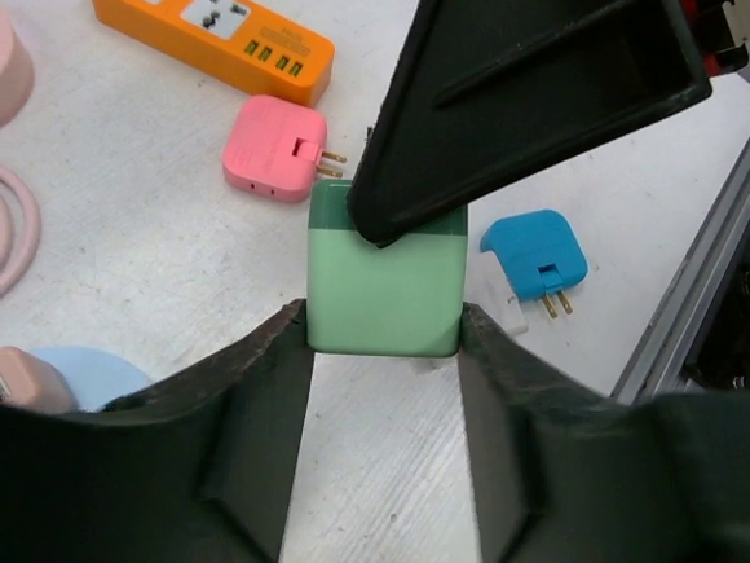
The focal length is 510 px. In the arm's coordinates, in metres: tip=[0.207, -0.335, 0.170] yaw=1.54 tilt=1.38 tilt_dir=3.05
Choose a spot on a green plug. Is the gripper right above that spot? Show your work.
Green plug: pixel (389, 300)
Going straight down, the gripper lands at: (385, 314)
Offset right in the picture ≈ -0.003 m
Offset up in the picture ≈ -0.003 m
Picture right, in the arm's axes = (cos(yaw), sin(yaw)) = (cos(1.54), sin(1.54)) = (0.031, 1.000)
Picture up, in the arm's axes = (-sin(yaw), cos(yaw)) = (-1.000, 0.031)
Move = offset right * picture right + offset up * picture up = -0.003 * (0.031, 1.000) + (-0.003) * (-1.000, 0.031) = (0.003, -0.003) m
Target = tip + move = (0.207, -0.335) + (0.003, -0.003) = (0.210, -0.338) m
Length of the move = sqrt(0.003^2 + (-0.003)^2) = 0.004 m
Lined up (within 0.02 m)? 0.004 < 0.02, so yes
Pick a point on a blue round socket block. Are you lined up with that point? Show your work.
Blue round socket block: pixel (98, 375)
Going straight down, the gripper lands at: (385, 314)
Offset right in the picture ≈ -0.104 m
Offset up in the picture ≈ 0.003 m
Picture right, in the arm's axes = (cos(yaw), sin(yaw)) = (cos(1.54), sin(1.54)) = (0.031, 1.000)
Picture up, in the arm's axes = (-sin(yaw), cos(yaw)) = (-1.000, 0.031)
Move = offset right * picture right + offset up * picture up = -0.104 * (0.031, 1.000) + 0.003 * (-1.000, 0.031) = (-0.006, -0.104) m
Target = tip + move = (0.207, -0.335) + (-0.006, -0.104) = (0.201, -0.439) m
Length of the move = sqrt((-0.006)^2 + (-0.104)^2) = 0.104 m
Lined up (within 0.02 m)? 0.104 >= 0.02, so no
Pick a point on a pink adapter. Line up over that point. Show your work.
Pink adapter: pixel (274, 152)
Going straight down, the gripper lands at: (385, 314)
Offset right in the picture ≈ -0.043 m
Offset up in the picture ≈ 0.150 m
Picture right, in the arm's axes = (cos(yaw), sin(yaw)) = (cos(1.54), sin(1.54)) = (0.031, 1.000)
Picture up, in the arm's axes = (-sin(yaw), cos(yaw)) = (-1.000, 0.031)
Move = offset right * picture right + offset up * picture up = -0.043 * (0.031, 1.000) + 0.150 * (-1.000, 0.031) = (-0.151, -0.038) m
Target = tip + move = (0.207, -0.335) + (-0.151, -0.038) = (0.056, -0.373) m
Length of the move = sqrt((-0.151)^2 + (-0.038)^2) = 0.156 m
Lined up before moving (within 0.02 m)? 0.156 >= 0.02, so no
